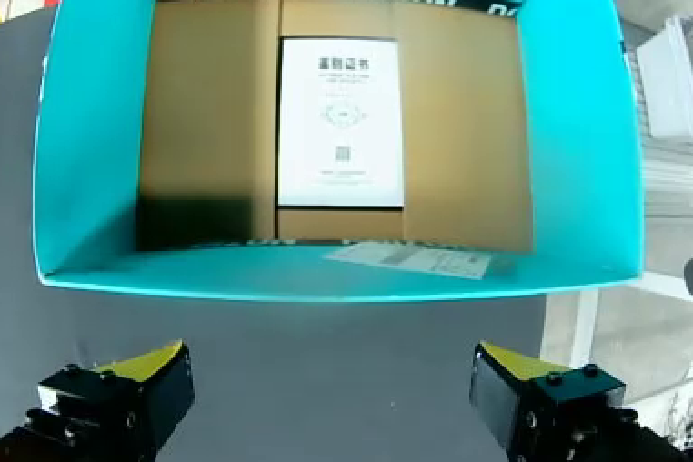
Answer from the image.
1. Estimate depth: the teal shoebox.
around 26.0 centimeters
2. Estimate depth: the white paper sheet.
around 34.7 centimeters
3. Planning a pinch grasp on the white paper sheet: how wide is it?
around 11.3 centimeters
